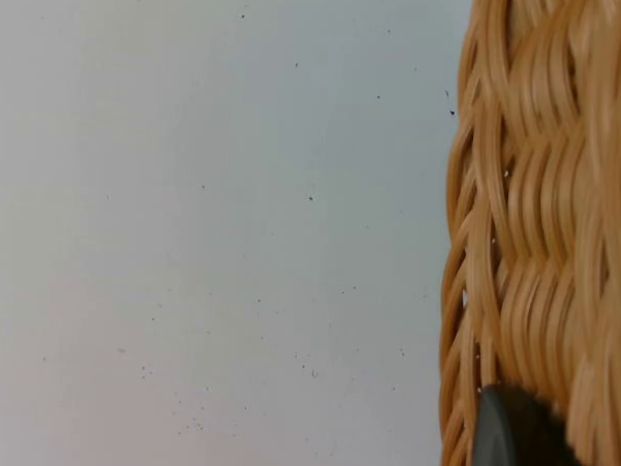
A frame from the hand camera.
what is distance of the spot at [84, 64] to the camera
I need it in centimetres.
Answer: about 27.6 centimetres
Give me the depth of the spot at [143, 423]. I need it in centimetres.
Answer: about 26.5 centimetres
If you measured straight from the spot at [84, 64] to the spot at [280, 444] with a ruler, what would you get, in centimetres?
Answer: about 18.7 centimetres
How far is the spot at [335, 365] from where the picture was taken, in centimetres?
Answer: about 29.6 centimetres
Estimate the camera's range to the spot at [280, 444]. I need it in centimetres.
Answer: about 28.4 centimetres
How far apart are the spot at [133, 312] and the spot at [429, 331] in real space, point to point, in centimetres?
Answer: about 14.4 centimetres
Which is nearer to the camera, would you say: the spot at [429, 331] or the spot at [133, 312]?
Answer: the spot at [133, 312]
